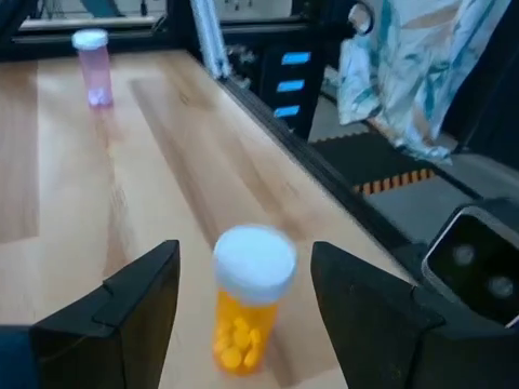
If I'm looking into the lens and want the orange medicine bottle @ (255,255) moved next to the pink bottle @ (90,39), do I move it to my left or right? right
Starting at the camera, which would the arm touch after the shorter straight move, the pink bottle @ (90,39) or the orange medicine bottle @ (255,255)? the orange medicine bottle
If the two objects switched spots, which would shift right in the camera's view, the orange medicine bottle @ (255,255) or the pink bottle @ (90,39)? the pink bottle
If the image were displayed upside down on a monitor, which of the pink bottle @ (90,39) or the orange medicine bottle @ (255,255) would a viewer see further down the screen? the pink bottle
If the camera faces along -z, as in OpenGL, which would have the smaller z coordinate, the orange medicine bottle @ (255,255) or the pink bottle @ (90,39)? the pink bottle
